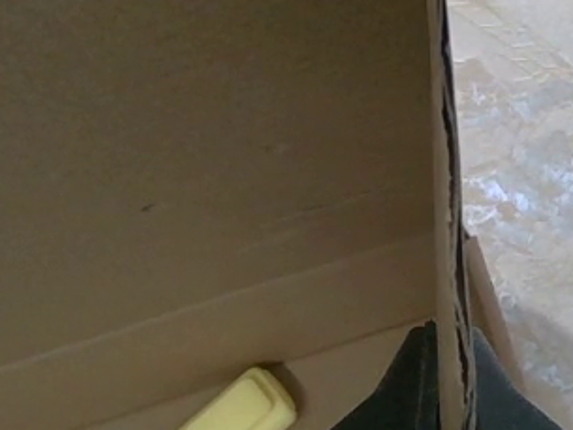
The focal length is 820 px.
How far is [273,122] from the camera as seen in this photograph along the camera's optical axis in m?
0.167

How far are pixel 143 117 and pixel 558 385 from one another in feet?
0.580

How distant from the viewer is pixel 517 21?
32.6 centimetres

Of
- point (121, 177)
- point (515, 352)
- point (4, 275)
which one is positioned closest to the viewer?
point (121, 177)

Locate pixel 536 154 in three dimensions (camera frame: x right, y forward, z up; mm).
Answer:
(95, 301, 23)

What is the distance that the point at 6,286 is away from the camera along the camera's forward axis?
0.208 metres

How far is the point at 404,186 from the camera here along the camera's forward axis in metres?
0.198

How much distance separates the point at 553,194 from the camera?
0.293 metres

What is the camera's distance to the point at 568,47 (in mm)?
315

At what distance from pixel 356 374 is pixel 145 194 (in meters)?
0.128

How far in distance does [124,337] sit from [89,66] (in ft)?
0.390

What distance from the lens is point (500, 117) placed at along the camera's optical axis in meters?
0.311

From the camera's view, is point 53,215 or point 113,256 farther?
point 113,256

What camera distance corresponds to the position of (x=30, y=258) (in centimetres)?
19.8

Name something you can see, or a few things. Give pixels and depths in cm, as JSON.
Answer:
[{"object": "yellow stick", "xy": [233, 410], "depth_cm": 28.3}, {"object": "paper box", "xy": [23, 96], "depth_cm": 14.9}]

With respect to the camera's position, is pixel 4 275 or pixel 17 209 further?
pixel 4 275

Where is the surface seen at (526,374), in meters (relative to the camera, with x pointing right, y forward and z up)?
(0.082, 0.271, -0.055)

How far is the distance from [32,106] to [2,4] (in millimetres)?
25
